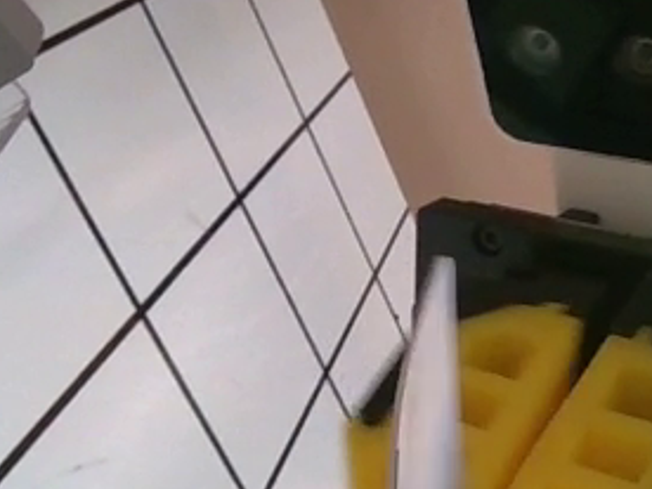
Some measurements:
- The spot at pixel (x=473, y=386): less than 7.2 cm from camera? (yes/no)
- no
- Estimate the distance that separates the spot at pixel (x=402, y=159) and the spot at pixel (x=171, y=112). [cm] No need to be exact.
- 30 cm
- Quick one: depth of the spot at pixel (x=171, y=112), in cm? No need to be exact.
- 41 cm
